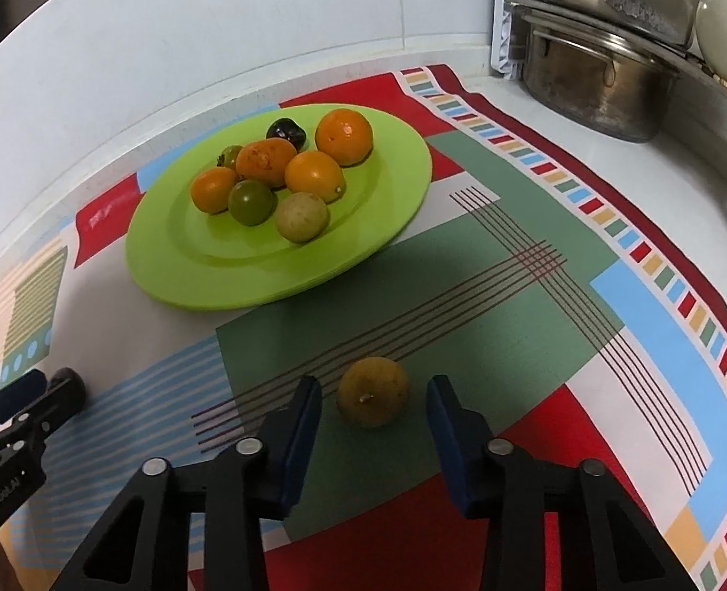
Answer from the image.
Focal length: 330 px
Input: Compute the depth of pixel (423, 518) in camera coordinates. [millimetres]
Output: 101 mm
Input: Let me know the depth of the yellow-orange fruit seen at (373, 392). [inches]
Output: 4.3 in
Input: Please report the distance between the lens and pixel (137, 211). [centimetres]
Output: 20.5 cm
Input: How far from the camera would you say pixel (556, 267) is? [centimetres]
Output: 15.9 cm
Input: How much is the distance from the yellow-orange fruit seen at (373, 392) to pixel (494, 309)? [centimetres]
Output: 7.6 cm
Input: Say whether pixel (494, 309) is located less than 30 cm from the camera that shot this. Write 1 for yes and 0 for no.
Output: 1
